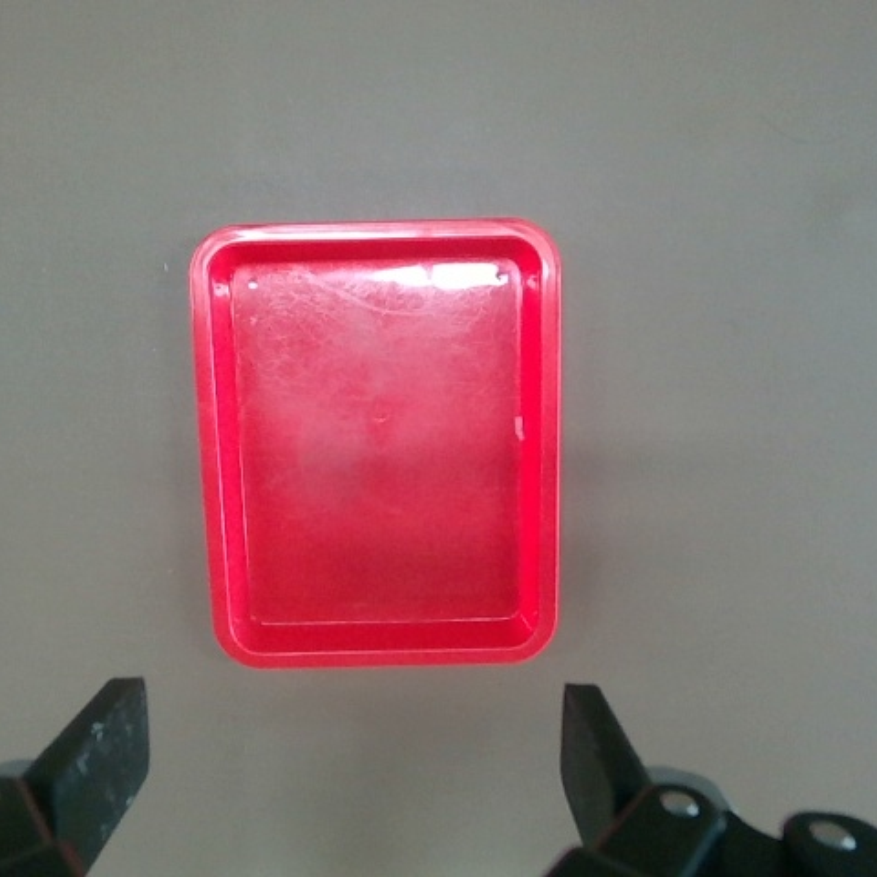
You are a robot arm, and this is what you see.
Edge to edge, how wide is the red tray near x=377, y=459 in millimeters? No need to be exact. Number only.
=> 265
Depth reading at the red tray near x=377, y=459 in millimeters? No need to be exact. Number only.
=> 550
